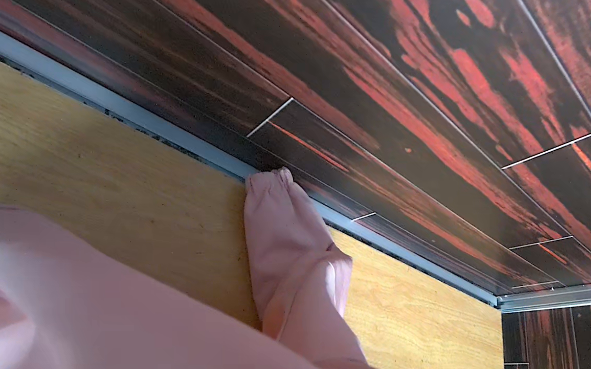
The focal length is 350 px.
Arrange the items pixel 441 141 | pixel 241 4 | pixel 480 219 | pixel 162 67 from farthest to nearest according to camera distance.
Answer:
pixel 480 219, pixel 162 67, pixel 441 141, pixel 241 4

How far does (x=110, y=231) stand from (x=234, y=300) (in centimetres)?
14.3

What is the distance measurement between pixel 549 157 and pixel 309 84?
0.894ft

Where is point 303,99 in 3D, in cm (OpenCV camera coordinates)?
(1.4, -8.2, 38.2)

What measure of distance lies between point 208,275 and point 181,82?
200mm

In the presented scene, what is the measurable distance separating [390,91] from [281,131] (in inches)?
5.98

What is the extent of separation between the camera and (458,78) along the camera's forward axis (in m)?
0.30

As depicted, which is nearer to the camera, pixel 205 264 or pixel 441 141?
pixel 441 141

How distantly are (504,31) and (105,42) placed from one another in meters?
0.37

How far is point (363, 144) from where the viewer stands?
416 mm

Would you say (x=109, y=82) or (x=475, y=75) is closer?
(x=475, y=75)

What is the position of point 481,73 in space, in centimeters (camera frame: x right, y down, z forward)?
(16.4, -9.3, 28.5)

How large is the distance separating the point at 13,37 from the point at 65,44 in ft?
0.17

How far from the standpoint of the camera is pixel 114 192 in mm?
424

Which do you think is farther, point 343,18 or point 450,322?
point 450,322

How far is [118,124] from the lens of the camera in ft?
1.47

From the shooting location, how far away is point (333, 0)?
10.98 inches

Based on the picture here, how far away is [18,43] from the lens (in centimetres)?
43.2

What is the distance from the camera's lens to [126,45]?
0.40 meters

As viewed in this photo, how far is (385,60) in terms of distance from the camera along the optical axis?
30.8 centimetres

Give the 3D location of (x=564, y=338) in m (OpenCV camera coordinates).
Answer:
(0.588, 0.319, 0.645)

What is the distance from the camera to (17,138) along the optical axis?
1.310 ft

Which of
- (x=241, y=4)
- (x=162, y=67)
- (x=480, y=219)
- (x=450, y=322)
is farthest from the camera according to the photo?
(x=450, y=322)
